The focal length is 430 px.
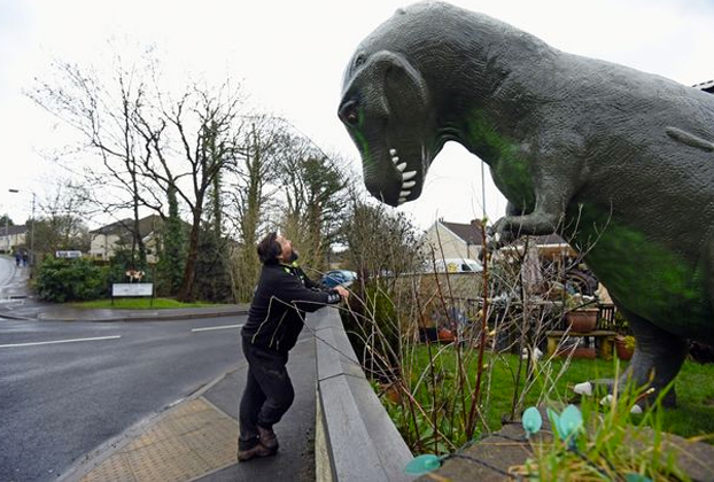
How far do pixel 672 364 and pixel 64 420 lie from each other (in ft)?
18.0

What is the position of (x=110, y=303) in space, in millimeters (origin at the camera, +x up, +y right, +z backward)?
(-2637, -10378, -18328)

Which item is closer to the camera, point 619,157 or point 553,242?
point 619,157

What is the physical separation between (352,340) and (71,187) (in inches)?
813

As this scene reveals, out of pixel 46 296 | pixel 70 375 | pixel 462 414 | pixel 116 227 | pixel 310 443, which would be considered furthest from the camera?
pixel 116 227

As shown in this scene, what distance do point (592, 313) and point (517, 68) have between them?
5538 millimetres

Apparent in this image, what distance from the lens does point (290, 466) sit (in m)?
3.29

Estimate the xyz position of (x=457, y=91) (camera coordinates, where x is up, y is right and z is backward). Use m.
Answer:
(0.62, 0.42, -1.80)

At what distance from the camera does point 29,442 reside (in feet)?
13.3

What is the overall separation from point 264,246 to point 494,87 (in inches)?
89.0

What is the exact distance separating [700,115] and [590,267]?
69 cm

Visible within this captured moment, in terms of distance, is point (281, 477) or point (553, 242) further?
point (553, 242)

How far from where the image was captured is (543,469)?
25.0 inches

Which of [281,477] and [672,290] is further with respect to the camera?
[281,477]

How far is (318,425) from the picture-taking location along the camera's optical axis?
2848mm

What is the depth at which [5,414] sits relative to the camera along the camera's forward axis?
4.81 meters

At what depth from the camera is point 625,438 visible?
79 centimetres

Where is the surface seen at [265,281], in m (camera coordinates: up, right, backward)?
(-0.31, -0.70, -3.32)

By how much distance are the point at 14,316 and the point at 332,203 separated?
14.6m

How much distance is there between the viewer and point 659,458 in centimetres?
70

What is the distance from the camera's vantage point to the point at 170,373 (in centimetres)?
683

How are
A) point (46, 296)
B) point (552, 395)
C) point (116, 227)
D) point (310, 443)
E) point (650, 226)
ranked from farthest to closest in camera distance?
point (116, 227) > point (46, 296) > point (310, 443) > point (552, 395) > point (650, 226)

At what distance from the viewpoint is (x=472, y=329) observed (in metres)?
2.22
